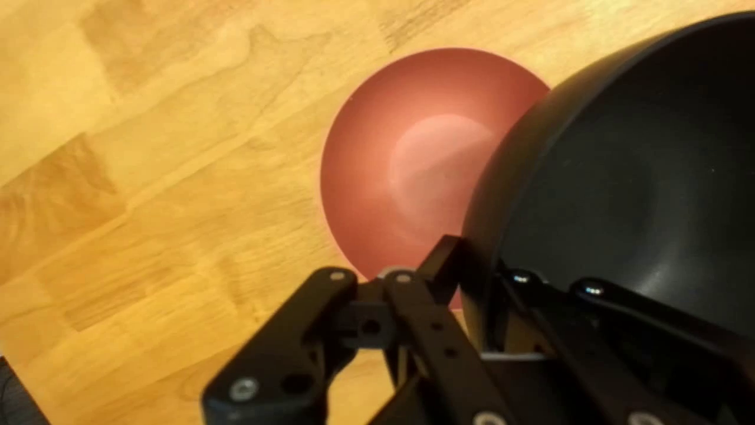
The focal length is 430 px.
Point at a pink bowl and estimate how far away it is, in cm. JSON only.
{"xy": [426, 120], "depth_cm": 33.2}
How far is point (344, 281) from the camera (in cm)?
12.1
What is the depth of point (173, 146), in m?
0.37
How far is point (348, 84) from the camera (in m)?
0.34
